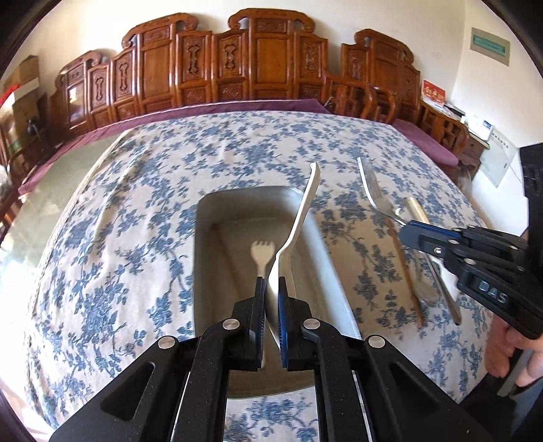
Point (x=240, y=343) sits 7.4 cm from the camera.
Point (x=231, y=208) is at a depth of 25.9 cm.
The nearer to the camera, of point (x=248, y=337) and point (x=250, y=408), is point (x=248, y=337).
